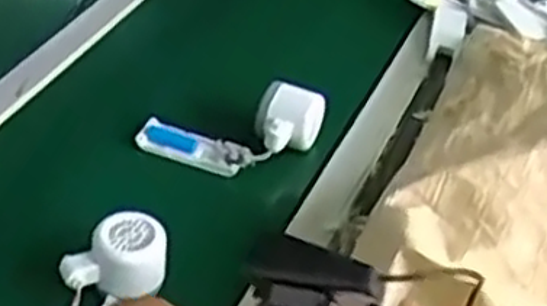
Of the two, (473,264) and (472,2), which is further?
(472,2)

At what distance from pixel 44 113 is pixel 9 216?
0.417 feet

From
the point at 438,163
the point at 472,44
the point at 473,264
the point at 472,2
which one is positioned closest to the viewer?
the point at 473,264

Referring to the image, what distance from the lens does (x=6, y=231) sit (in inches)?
29.88

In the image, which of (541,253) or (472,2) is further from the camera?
(472,2)

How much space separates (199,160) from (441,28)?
0.358 m

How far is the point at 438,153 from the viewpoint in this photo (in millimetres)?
880

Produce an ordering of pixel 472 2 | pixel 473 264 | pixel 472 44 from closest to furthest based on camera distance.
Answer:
pixel 473 264 → pixel 472 44 → pixel 472 2

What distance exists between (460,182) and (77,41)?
0.439 m

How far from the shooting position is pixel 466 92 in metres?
0.971

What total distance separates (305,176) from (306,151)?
2.6 centimetres

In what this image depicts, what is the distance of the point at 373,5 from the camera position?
1126 mm

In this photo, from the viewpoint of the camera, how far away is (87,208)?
82.2 cm

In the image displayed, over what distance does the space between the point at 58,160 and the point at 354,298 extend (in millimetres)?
441

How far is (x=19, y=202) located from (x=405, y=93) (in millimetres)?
434

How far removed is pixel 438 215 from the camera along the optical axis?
0.765m

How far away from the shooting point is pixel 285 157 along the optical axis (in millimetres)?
912

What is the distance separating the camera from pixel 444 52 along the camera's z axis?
106.7 cm

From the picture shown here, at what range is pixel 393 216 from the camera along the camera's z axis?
2.351 ft

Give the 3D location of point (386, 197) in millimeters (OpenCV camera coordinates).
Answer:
(93, 37, 792)

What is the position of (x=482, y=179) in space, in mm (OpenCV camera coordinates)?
(170, 21, 783)

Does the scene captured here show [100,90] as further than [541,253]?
Yes

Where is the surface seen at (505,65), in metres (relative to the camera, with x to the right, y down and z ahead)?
(0.241, -0.090, 0.994)
